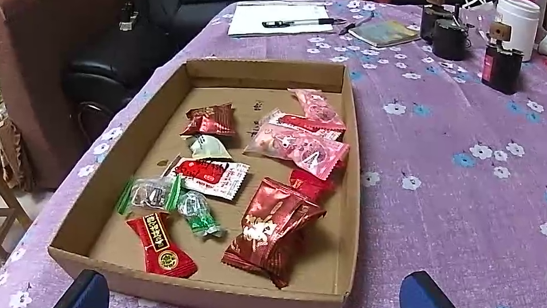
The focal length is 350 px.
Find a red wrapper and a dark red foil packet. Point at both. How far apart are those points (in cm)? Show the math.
Red wrapper: pixel (216, 119), depth ≈ 34.6 cm
Dark red foil packet: pixel (165, 259), depth ≈ 23.6 cm
Gap across the image ≈ 11.5 cm
Depth gap = 34.6 - 23.6 = 11.0 cm
Total distance = √(gap across the image² + depth gap²) = √(11.5² + 11.0²) = 15.9 cm
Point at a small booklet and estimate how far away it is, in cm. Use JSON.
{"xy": [379, 33], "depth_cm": 55.4}
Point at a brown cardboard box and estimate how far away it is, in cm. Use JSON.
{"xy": [92, 239], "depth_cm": 26.4}
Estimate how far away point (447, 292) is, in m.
0.207
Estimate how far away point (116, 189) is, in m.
0.301
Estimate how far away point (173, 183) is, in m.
0.291
